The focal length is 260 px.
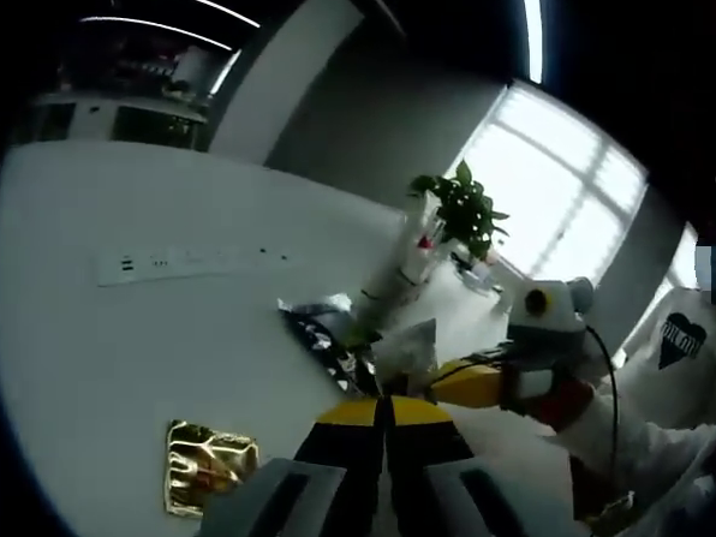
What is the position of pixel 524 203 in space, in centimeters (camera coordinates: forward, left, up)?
(189.4, -148.8, 60.9)

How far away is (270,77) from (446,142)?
72.41 inches

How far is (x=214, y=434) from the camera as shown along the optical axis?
12.1cm

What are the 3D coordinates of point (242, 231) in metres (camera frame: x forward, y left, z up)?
(0.377, 0.187, 0.061)

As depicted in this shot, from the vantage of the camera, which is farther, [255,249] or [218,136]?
[218,136]

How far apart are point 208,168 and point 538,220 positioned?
7.881 feet

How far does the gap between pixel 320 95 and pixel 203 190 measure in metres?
2.879

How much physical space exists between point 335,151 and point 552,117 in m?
2.304

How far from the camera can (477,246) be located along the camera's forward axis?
2.461 ft

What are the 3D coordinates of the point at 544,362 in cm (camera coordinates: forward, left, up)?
(16.8, -16.3, -8.1)

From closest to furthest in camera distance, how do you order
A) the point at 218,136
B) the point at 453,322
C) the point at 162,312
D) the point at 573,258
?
the point at 162,312, the point at 453,322, the point at 573,258, the point at 218,136

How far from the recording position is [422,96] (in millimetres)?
2102

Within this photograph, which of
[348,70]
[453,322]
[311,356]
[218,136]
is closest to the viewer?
[311,356]

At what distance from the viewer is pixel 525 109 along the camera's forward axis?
5.588 feet

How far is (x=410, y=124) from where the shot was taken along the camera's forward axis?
220.1 centimetres

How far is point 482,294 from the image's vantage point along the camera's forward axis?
0.971m

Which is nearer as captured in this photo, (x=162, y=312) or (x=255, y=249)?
(x=162, y=312)

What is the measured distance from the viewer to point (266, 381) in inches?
7.37

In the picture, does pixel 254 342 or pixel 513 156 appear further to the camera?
pixel 513 156

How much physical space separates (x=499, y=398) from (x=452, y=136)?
244.4 cm

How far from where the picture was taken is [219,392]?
6.07 inches

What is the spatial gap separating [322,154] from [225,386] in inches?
111.77

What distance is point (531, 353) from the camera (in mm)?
184
